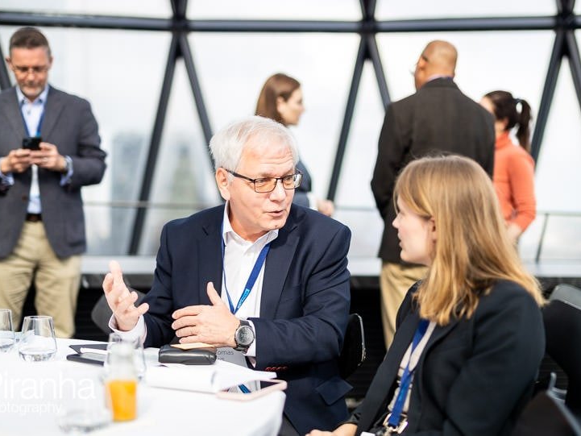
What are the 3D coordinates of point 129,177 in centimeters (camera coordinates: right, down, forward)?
(-163, -41, 772)

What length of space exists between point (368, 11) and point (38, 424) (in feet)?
20.7

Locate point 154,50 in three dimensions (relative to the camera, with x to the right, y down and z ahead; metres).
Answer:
(-1.32, -1.62, 7.39)

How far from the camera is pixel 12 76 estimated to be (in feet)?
23.7

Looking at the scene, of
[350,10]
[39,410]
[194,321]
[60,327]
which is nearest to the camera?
[39,410]

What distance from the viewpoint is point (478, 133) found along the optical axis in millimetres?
3738

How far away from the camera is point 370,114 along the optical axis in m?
7.63

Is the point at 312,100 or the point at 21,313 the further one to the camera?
the point at 312,100

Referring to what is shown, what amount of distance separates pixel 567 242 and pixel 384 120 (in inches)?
142

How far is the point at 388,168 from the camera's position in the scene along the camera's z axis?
372 centimetres

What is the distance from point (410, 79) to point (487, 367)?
6.11 m

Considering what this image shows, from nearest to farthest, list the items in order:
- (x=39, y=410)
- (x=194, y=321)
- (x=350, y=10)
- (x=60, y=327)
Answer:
(x=39, y=410) → (x=194, y=321) → (x=60, y=327) → (x=350, y=10)

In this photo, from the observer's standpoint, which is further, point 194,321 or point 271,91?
point 271,91

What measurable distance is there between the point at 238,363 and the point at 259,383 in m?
0.13

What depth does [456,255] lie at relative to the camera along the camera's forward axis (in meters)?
1.84

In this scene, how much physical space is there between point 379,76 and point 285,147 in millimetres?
5221

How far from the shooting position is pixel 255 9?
7.29m

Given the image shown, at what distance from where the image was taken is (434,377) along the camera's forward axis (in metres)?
1.83

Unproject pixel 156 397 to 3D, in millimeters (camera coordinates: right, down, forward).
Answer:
(-304, 409, 1735)

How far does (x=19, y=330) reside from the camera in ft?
13.4

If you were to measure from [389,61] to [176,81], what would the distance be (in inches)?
82.7

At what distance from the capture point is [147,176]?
7.66 m
